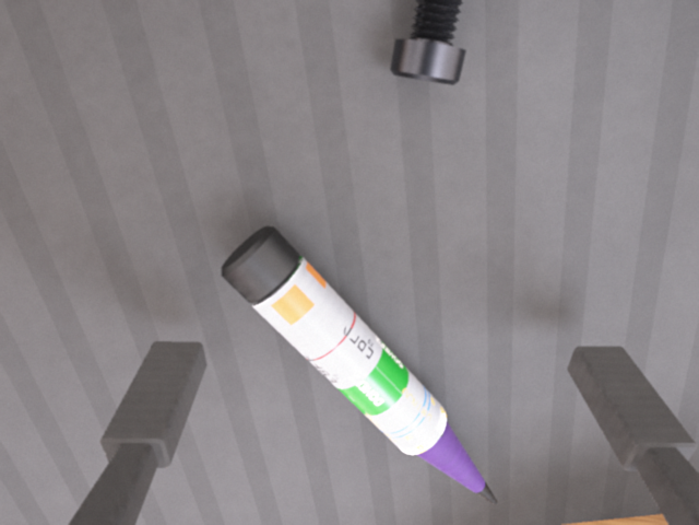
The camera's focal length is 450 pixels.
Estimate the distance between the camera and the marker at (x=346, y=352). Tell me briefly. Close to 0.094 m.
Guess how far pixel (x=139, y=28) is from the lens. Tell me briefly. 0.081 m from the camera.
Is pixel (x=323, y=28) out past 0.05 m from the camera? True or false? true
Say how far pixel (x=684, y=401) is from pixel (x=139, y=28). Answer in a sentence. I'd say 0.153 m.
